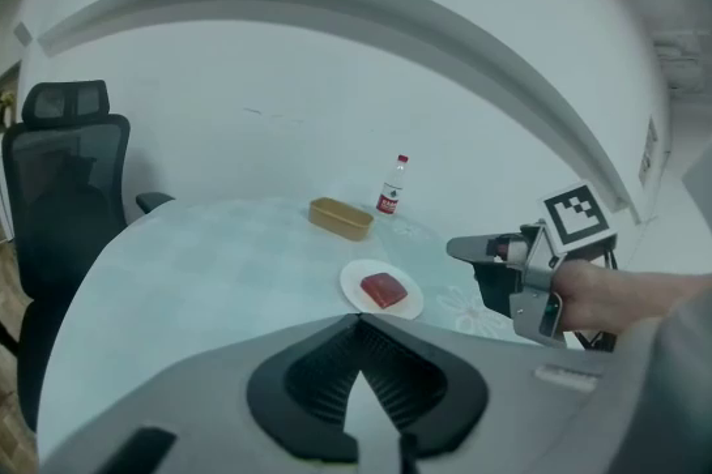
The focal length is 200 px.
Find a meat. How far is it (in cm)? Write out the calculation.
Location: (383, 290)
Opposite edges: (371, 276), (397, 302)
Size in the image = √((397 − 371)² + (302 − 276)²) = 37 px
Physical size ≈ 6.1 cm
Depth = focal length × physical size / size in the image = 200 × 6.1 / 37 = 33.0 cm
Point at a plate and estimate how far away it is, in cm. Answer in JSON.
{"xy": [354, 280], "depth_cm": 33.9}
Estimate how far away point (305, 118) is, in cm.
68.1
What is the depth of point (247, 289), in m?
0.256
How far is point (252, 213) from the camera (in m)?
0.456
